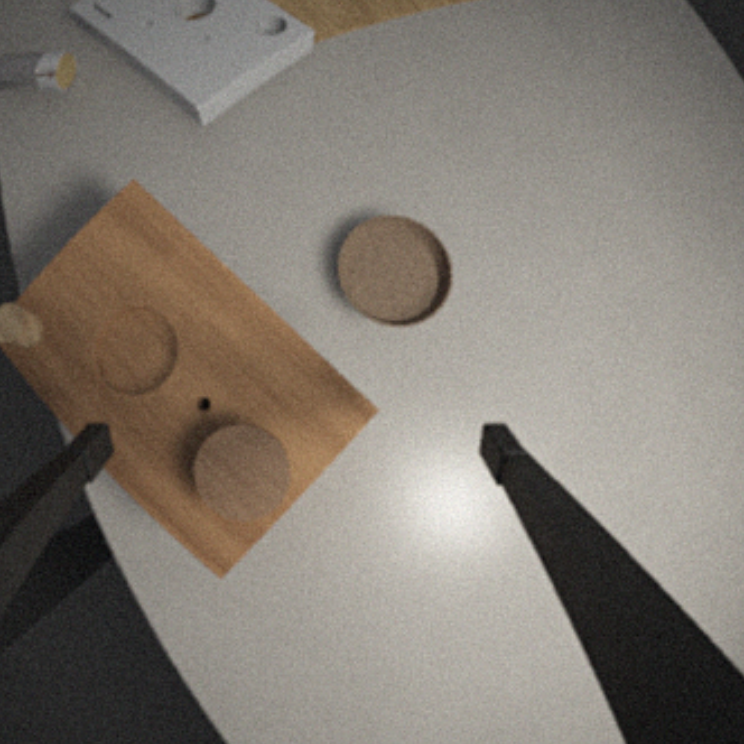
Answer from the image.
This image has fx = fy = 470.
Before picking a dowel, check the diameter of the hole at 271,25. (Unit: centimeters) 1.8
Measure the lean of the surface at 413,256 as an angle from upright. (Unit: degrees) 89
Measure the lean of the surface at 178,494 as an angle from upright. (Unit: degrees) 90
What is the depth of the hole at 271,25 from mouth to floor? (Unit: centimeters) 1.2
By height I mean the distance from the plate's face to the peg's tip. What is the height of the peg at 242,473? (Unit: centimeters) 1.1
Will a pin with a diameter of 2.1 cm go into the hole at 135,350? Yes.
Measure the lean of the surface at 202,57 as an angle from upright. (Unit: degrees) 90
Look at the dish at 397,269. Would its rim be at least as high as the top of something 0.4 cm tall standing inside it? Yes.
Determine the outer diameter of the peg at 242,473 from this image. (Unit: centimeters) 3.3
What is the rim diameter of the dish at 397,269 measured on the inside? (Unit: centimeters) 5.6
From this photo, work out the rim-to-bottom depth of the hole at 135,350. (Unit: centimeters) 0.5
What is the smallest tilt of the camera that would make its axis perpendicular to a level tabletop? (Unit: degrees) 12
